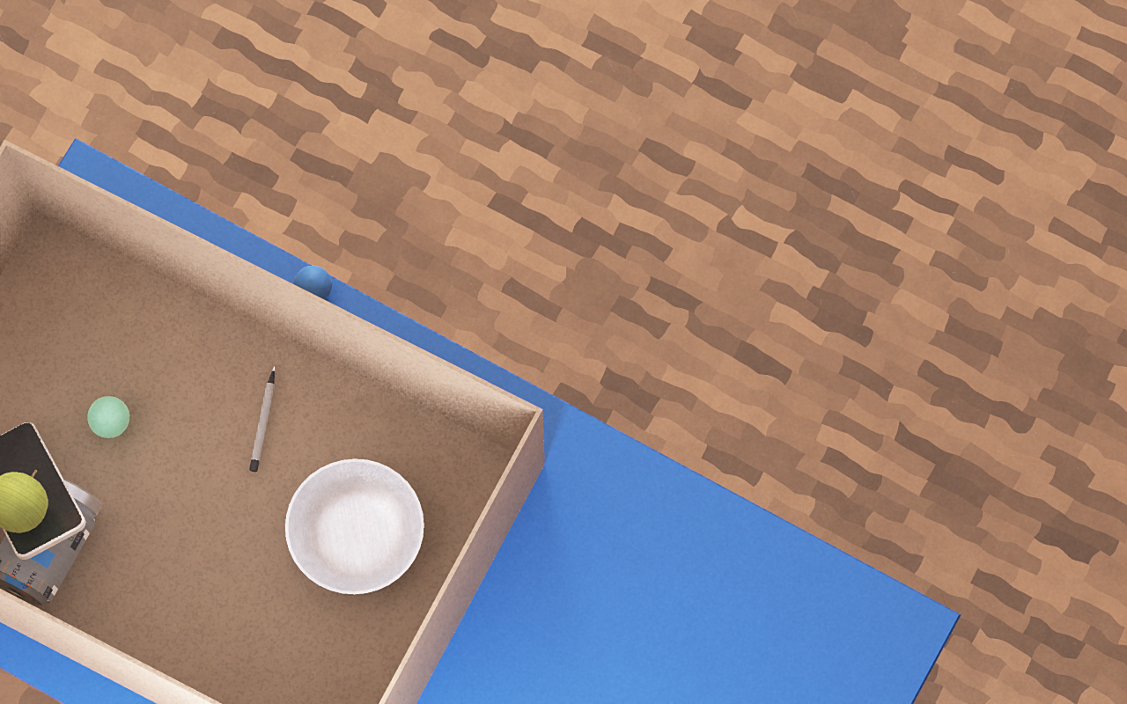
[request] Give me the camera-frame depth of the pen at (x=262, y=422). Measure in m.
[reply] 3.81m
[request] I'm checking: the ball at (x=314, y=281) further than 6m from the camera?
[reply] No
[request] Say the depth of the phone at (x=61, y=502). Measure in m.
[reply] 3.70m
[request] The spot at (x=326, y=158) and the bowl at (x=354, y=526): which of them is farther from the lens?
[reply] The spot at (x=326, y=158)
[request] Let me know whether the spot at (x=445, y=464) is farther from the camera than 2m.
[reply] Yes
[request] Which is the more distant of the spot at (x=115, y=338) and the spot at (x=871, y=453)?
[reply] The spot at (x=871, y=453)
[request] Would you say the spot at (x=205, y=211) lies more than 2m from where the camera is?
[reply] Yes
